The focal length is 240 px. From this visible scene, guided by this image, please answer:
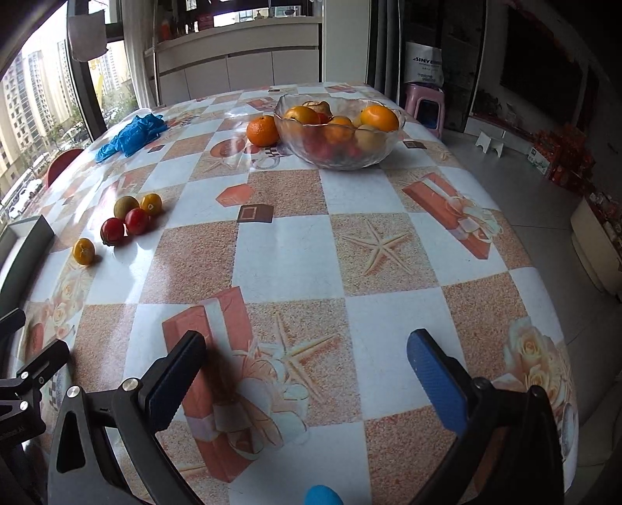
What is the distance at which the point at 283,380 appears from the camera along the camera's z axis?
10.2 cm

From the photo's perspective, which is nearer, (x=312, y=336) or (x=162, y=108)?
(x=312, y=336)

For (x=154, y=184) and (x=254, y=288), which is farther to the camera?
(x=154, y=184)

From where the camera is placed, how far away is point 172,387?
7.2 cm

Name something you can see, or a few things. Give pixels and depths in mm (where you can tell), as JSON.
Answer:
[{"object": "pink stool", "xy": [424, 105], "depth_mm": 1187}, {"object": "glass bowl", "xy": [342, 161]}, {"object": "loose orange", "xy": [263, 130], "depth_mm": 220}]

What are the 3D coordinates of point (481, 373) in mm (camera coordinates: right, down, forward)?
(96, 59, 94)

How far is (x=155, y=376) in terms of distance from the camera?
6.7 cm

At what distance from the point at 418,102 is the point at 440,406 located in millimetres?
1710

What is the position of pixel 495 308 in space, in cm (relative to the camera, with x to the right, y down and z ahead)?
(12.2, 2.7, 11.5)

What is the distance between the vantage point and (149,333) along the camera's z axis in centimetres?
11.3

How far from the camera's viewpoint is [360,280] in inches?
5.28

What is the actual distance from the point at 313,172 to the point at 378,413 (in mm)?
191

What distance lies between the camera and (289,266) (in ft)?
0.46

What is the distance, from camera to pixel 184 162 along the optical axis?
230 millimetres

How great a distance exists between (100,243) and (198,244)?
0.376 feet

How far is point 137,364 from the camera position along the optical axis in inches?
3.98

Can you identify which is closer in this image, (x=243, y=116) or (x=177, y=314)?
(x=177, y=314)

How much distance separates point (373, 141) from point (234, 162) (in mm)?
137
